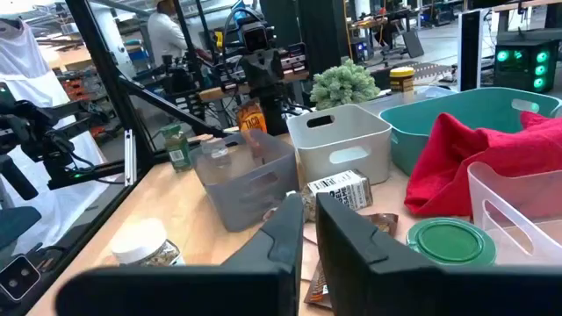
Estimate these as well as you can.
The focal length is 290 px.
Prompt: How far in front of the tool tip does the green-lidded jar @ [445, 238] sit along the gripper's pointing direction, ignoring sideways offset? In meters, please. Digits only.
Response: 0.046

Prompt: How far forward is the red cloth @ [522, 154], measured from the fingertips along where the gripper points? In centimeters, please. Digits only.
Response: 15.1

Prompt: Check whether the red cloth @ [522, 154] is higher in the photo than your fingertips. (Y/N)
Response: Y.

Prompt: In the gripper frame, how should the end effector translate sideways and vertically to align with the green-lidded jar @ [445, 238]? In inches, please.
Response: right by 3.5, down by 1.9

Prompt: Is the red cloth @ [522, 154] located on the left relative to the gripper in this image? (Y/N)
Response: N.

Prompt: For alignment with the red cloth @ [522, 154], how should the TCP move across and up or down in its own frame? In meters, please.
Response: right by 0.213, down by 0.033

